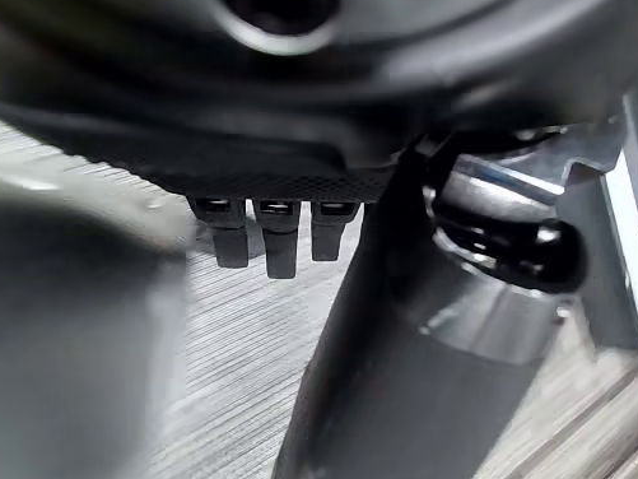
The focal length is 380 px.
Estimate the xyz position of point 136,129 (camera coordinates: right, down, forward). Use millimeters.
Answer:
(-33, -20, 72)

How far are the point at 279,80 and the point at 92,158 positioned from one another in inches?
1.78

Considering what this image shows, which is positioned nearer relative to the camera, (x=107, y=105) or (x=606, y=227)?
(x=107, y=105)

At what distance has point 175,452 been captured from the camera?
548 mm

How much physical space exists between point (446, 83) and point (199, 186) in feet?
0.26

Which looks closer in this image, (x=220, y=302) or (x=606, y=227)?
(x=220, y=302)

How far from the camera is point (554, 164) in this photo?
70 millimetres

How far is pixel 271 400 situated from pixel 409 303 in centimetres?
60.4

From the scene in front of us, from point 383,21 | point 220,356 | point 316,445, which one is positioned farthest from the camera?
point 220,356

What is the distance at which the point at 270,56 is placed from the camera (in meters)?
0.06

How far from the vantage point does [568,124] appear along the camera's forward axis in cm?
6.7

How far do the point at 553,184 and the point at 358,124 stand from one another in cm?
3.7

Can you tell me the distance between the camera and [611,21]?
0.06 meters

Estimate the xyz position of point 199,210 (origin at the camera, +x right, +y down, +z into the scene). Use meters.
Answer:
(-0.053, -0.012, 0.173)

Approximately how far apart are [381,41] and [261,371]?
608mm

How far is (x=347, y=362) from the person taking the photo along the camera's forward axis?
0.08m

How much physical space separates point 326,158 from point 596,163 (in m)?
0.05

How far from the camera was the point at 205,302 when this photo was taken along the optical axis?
57.8 centimetres

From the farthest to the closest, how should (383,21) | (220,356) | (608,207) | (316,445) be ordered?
(608,207), (220,356), (316,445), (383,21)

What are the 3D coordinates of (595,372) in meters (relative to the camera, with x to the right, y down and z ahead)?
(0.627, 0.302, 0.844)

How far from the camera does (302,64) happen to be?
6.5cm

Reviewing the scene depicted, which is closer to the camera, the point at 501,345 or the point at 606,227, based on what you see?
the point at 501,345

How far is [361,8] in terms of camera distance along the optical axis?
6.1cm
